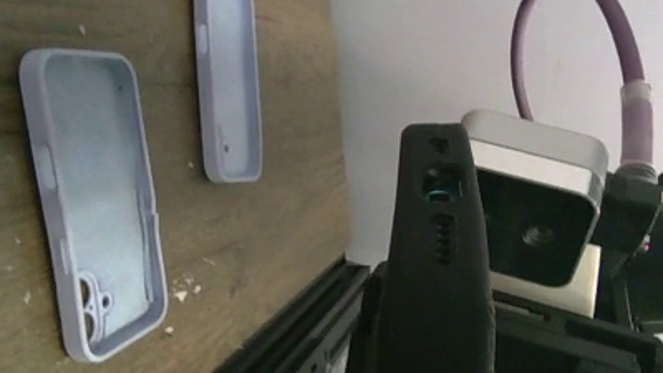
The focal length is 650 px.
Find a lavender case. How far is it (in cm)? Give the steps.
Pixel: (80, 93)
Edge pixels: (73, 50), (122, 348)
Size in pixels = √((122 - 73)² + (348 - 50)²) = 302 px
Actual size ≈ 15.3 cm
Distance from the camera = focal length × actual size / size in pixels = 650 × 15.3 / 302 = 32.9 cm
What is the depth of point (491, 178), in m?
0.17
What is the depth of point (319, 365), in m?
0.62
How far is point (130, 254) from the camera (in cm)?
35.8
